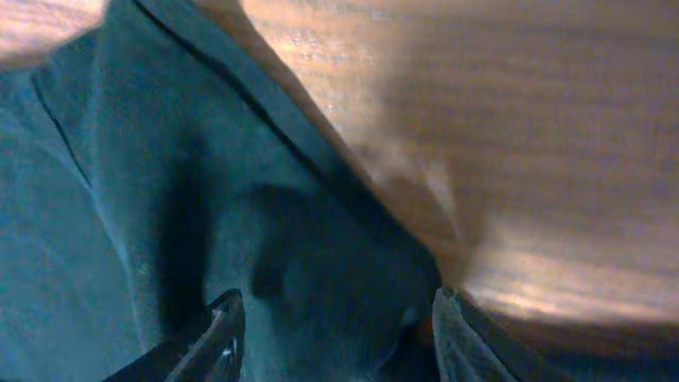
what depth is the surface at (301, 331) at
Reply in plain English. Answer: That's 130 mm.
How far does the camera sit from the surface at (302, 306)? Reply in plain English. Answer: I'd estimate 129 mm.
Depth estimate for the surface at (228, 263), please. Reply in plain English. Answer: Depth: 137 mm.
From where this photo was taken, how far away is the surface at (229, 208)? Reply in plain English. Answer: It's about 136 mm away.
How far is the surface at (228, 263) located from the surface at (302, 306)? Reply in plain English. Answer: They're about 34 mm apart.
